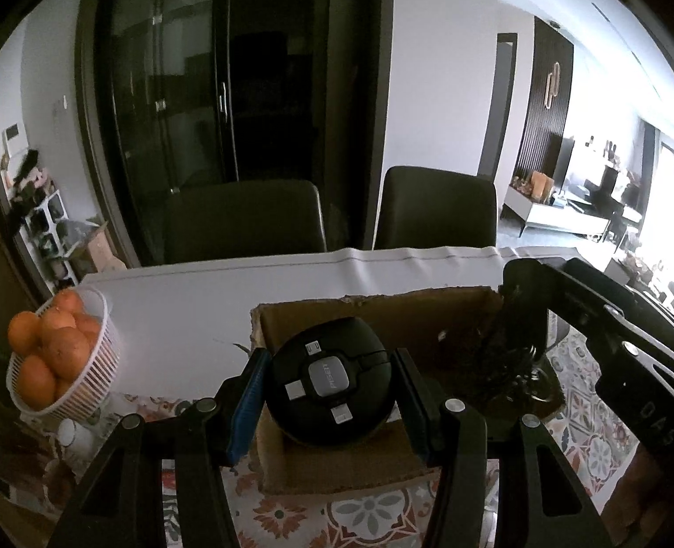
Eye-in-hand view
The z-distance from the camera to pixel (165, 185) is 121 centimetres.
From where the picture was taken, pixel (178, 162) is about 115 centimetres away.
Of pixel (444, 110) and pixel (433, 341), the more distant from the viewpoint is pixel (444, 110).
